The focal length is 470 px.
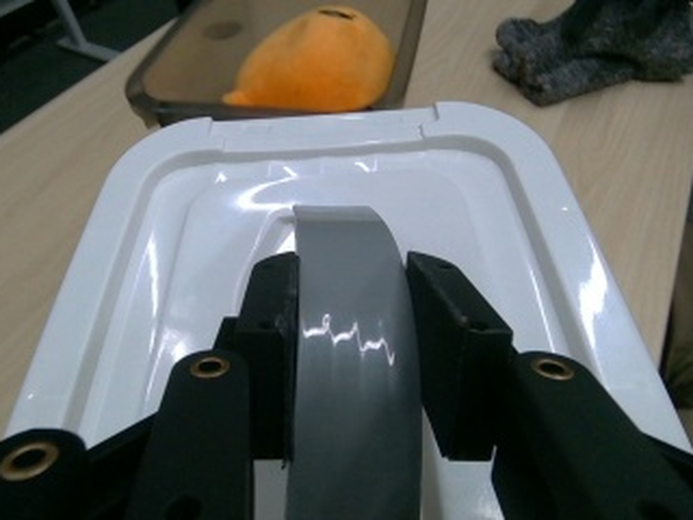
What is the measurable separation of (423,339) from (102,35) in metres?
2.519

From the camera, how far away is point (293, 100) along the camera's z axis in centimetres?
32.2

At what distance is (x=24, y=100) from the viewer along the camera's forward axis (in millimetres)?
1765

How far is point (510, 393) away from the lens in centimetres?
7.2

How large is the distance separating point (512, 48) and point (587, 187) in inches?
6.97

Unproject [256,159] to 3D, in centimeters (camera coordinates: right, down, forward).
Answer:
(-3.6, -4.0, 18.3)

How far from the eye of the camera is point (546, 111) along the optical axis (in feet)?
1.459

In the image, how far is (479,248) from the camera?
0.148 meters

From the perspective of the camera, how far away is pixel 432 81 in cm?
48.4

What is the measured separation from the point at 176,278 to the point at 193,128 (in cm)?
6.6

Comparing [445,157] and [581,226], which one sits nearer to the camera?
[581,226]

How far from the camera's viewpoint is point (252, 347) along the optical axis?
0.072 m

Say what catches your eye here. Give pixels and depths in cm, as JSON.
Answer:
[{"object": "handle", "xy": [338, 232], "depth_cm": 10.9}, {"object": "lid", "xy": [512, 185], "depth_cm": 16.7}, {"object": "container", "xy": [176, 74], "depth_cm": 30.0}]

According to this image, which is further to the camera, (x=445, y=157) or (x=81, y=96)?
(x=81, y=96)

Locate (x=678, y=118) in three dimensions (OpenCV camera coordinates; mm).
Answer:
(289, -124, 432)

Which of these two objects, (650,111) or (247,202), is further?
(650,111)

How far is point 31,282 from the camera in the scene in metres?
0.338

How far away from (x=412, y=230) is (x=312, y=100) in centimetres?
19.5
